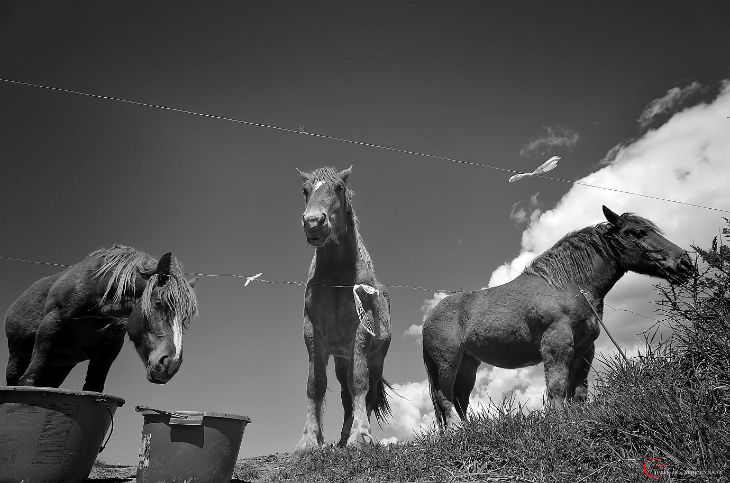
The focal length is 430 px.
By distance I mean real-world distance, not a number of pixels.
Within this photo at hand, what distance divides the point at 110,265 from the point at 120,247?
1.78 feet

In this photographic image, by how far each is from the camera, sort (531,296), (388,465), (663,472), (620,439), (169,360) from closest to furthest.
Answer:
(663,472) → (620,439) → (388,465) → (169,360) → (531,296)

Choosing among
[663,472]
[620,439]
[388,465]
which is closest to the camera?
[663,472]

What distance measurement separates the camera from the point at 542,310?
5.23m

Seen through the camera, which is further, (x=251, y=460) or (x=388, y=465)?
(x=251, y=460)

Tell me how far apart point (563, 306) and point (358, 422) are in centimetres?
279

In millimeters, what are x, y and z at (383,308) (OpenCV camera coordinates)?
(263, 963, 6250)

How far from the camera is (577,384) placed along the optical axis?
529 cm

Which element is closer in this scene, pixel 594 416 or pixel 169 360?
pixel 594 416

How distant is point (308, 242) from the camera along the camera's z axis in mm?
5250

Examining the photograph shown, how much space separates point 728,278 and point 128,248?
21.1 feet

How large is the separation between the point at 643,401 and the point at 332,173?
4360 mm

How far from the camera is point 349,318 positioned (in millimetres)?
5727

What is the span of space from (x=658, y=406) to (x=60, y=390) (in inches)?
189

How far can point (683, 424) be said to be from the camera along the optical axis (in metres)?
2.36

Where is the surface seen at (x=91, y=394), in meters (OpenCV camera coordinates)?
(-2.63, 1.47, 4.17)

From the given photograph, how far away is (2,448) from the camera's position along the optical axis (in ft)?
12.5

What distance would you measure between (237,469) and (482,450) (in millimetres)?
3201

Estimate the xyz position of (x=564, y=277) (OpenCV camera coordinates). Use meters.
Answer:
(2.56, 0.46, 5.57)

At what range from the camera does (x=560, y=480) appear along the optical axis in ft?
8.73

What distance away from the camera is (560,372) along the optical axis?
485 centimetres

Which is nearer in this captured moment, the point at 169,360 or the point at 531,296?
the point at 169,360

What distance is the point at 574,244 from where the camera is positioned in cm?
589
